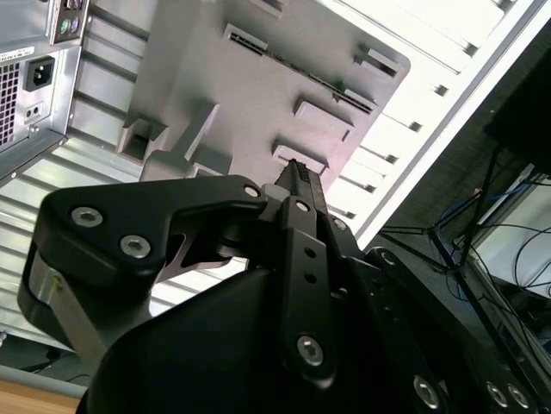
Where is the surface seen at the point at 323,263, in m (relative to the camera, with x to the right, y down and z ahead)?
(0.014, 0.017, 0.096)

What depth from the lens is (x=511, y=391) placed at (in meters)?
0.084

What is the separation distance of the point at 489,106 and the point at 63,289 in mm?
1338

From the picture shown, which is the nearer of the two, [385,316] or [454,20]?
[385,316]

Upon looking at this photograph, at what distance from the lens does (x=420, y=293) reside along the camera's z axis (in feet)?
0.365

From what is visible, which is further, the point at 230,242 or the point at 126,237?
the point at 230,242

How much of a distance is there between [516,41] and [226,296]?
0.351 metres

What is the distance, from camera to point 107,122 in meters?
0.340

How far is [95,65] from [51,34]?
68mm

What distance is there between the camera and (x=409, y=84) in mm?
317

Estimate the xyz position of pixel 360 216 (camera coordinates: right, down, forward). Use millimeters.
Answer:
(100, 14, 397)

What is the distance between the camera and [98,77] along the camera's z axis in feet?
1.038

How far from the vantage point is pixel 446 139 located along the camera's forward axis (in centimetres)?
34.5

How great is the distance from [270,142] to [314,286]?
27.1 centimetres

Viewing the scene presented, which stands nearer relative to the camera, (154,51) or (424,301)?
(424,301)

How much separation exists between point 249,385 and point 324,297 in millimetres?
29

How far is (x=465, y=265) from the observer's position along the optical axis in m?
1.079

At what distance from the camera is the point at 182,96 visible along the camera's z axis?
32.0 cm

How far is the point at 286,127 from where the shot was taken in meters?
0.334

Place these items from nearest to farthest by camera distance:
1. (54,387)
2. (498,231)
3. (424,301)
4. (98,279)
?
1. (98,279)
2. (424,301)
3. (54,387)
4. (498,231)

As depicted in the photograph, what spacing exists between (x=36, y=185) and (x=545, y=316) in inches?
79.90

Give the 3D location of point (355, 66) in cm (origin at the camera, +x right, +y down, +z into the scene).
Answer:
(7.3, -12.2, 30.3)

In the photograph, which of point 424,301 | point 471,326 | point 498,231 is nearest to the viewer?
point 424,301
